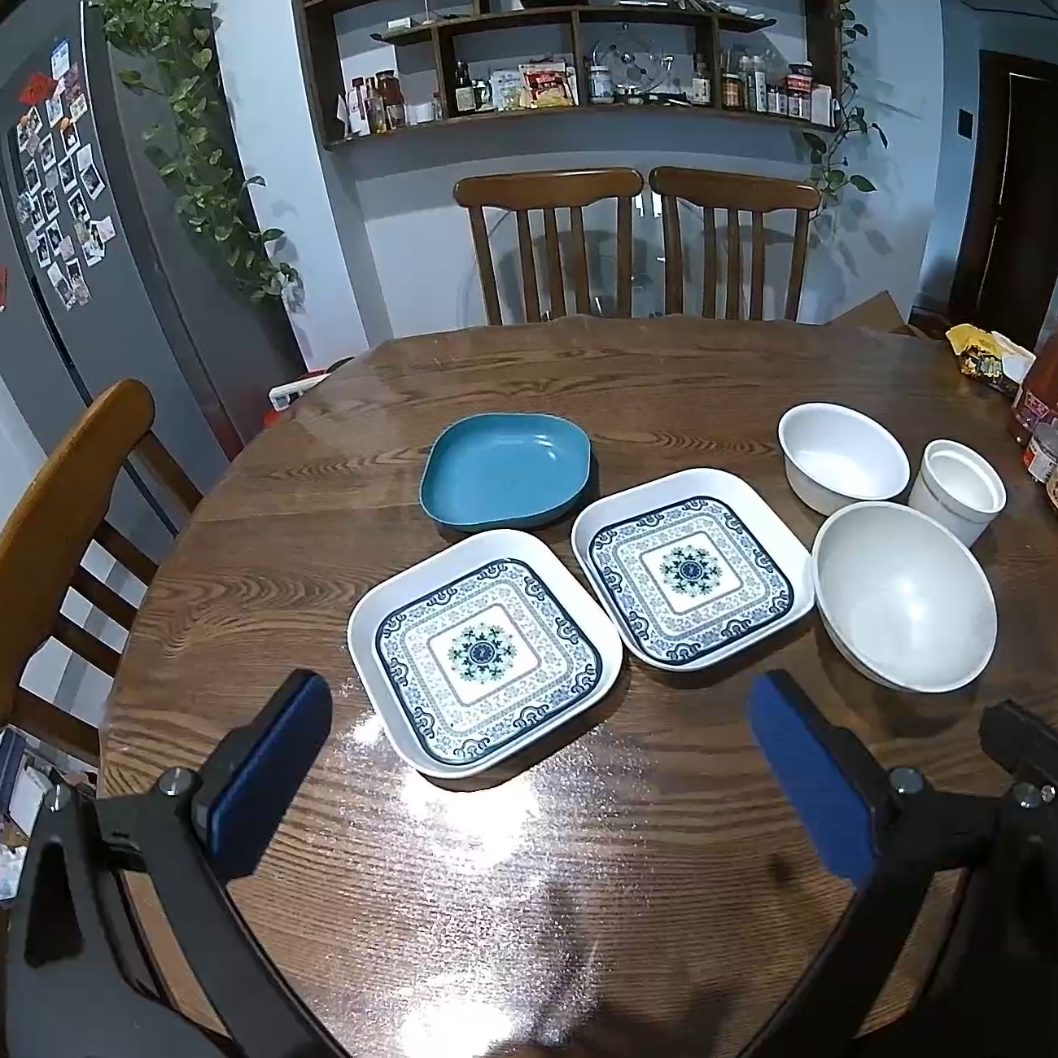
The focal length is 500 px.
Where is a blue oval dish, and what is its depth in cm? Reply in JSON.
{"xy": [501, 468], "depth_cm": 41.1}
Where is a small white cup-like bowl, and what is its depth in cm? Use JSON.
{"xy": [976, 490], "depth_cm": 30.7}
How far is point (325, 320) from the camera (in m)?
1.239
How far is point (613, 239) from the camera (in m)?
1.170
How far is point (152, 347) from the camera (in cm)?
80.3
